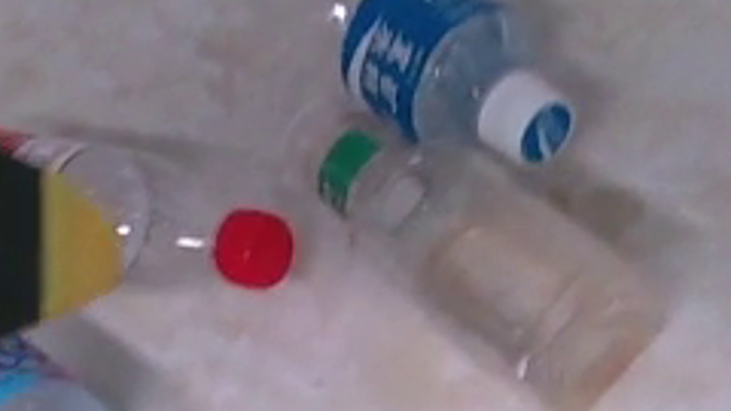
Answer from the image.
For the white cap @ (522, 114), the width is 0.035 metres.
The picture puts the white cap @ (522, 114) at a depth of 0.433 metres.
